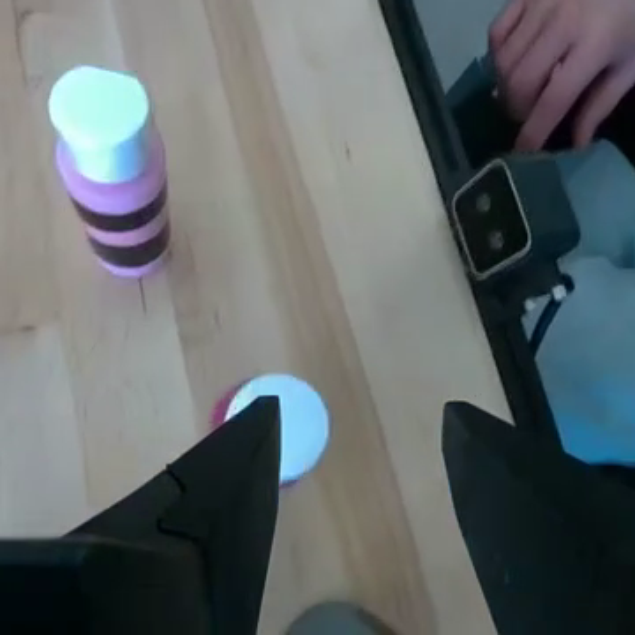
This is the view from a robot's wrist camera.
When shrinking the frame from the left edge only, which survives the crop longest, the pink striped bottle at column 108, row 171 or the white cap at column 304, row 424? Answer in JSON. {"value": "the white cap"}
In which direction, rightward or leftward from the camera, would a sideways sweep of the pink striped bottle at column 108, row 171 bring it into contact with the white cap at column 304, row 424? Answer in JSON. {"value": "rightward"}
